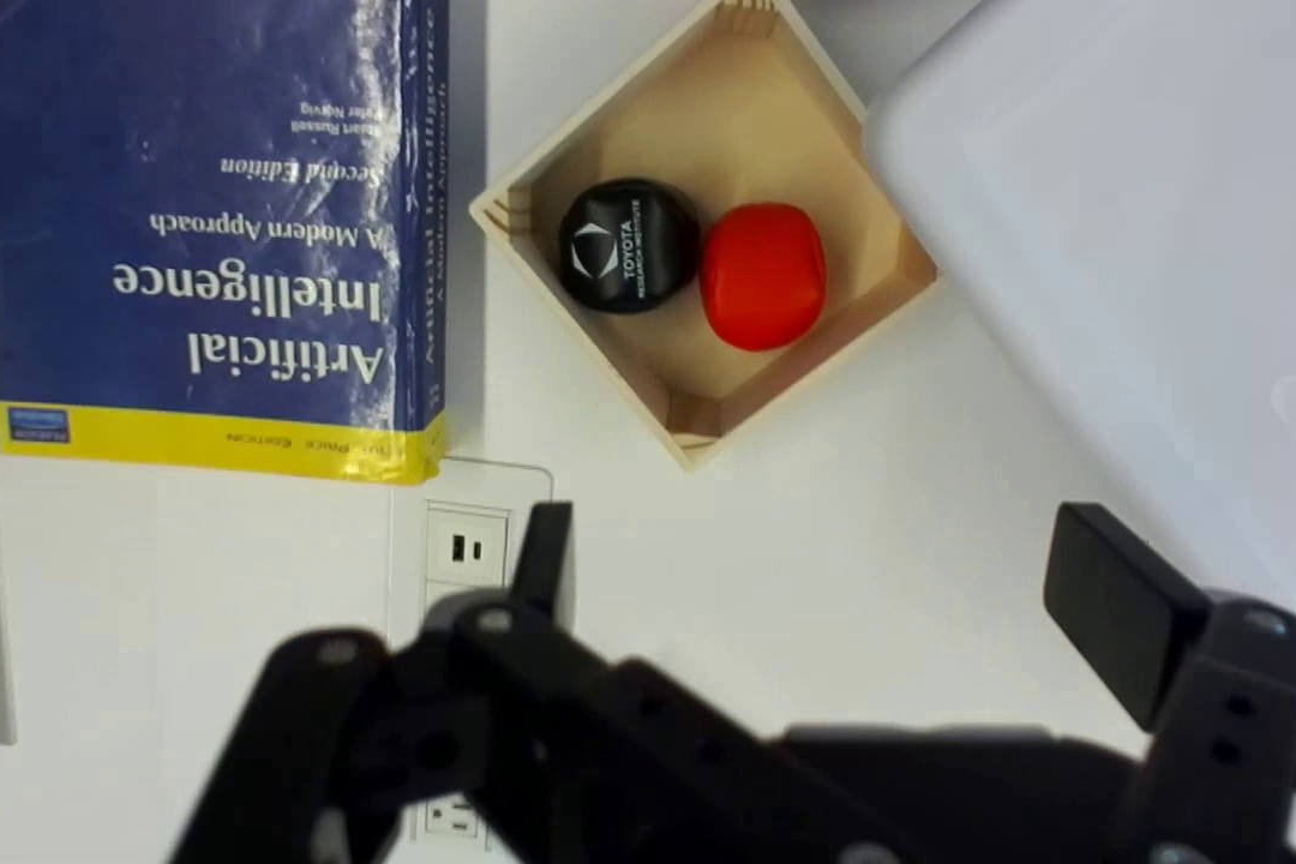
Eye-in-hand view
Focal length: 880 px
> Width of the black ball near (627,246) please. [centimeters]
Approx. 5.1 centimeters
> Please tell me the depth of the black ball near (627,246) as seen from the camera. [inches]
Approx. 12.4 inches
